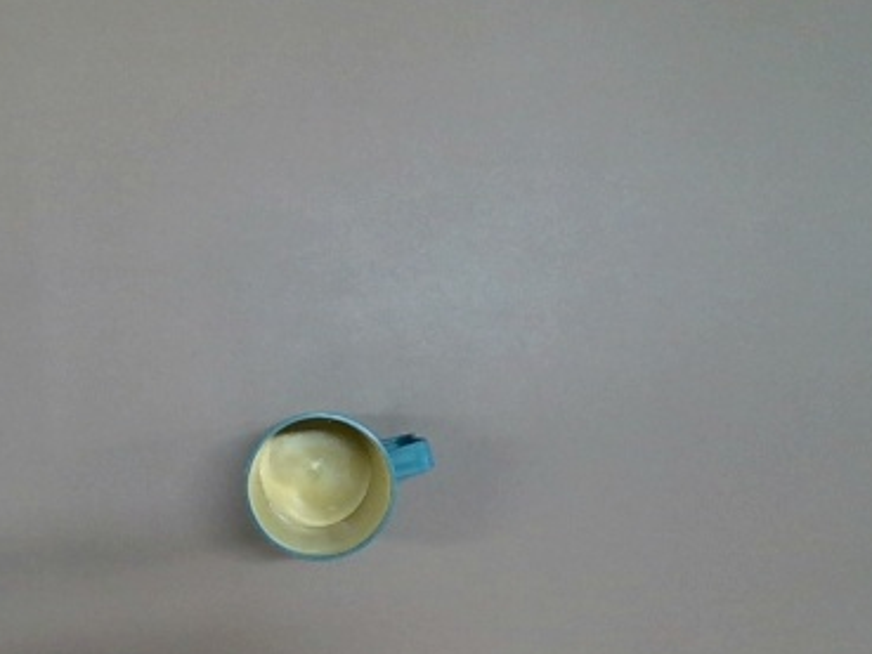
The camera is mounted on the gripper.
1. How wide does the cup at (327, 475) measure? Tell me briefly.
Around 0.09 meters, I'd say.
